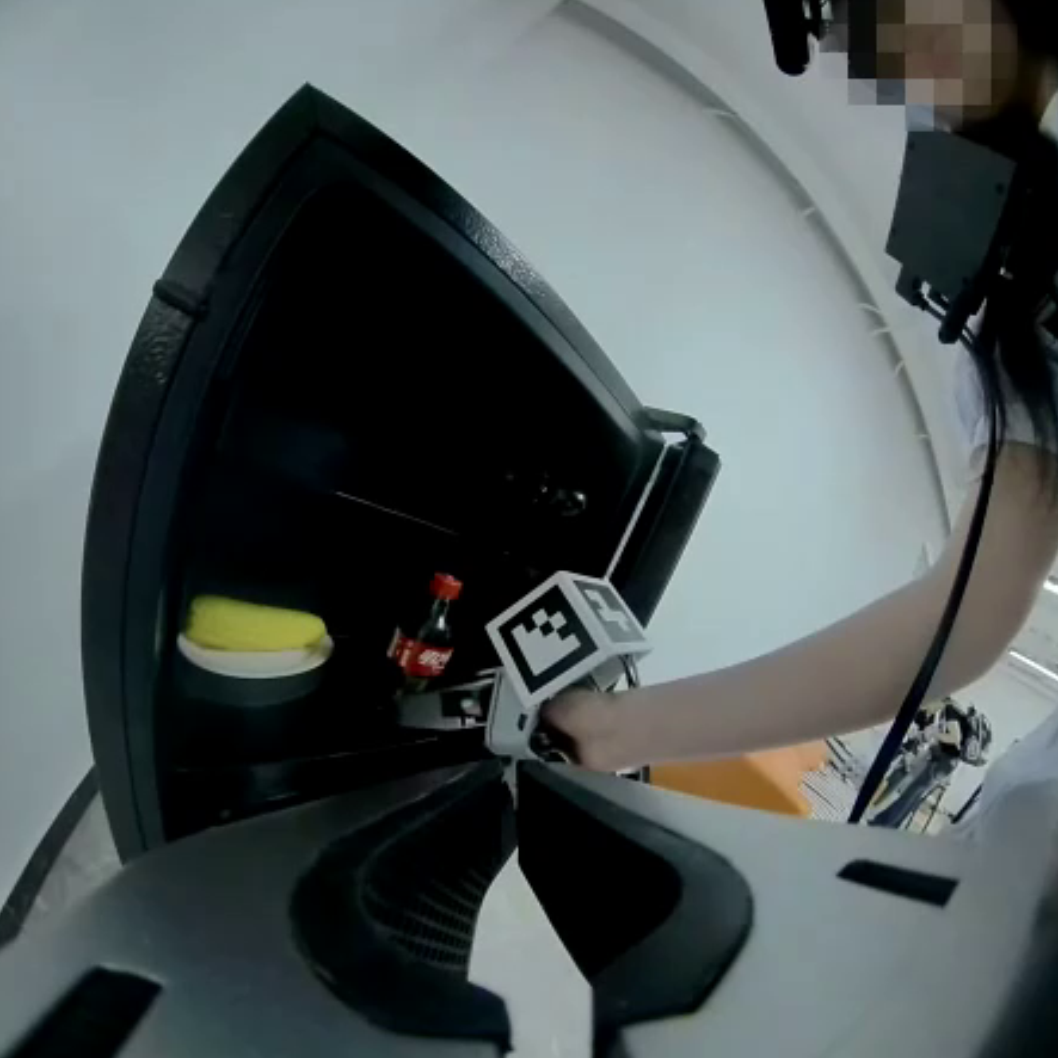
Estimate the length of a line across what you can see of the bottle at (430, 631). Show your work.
Physical size ≈ 11.8 cm
Edge pixels: (402, 688), (455, 581)
Size in pixels = √((455 − 402)² + (688 − 581)²) = 119 px
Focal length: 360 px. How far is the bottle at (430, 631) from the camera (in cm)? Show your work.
Depth = focal length × physical size ÷ size in pixels = 360 × 11.8 ÷ 119 = 35.7 cm
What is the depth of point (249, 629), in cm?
32.7
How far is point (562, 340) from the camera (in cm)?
21.2
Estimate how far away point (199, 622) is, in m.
0.284
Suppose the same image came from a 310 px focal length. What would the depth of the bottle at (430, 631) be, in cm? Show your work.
Depth = focal length × physical size ÷ size in pixels = 310 × 11.8 ÷ 119 = 30.7 cm
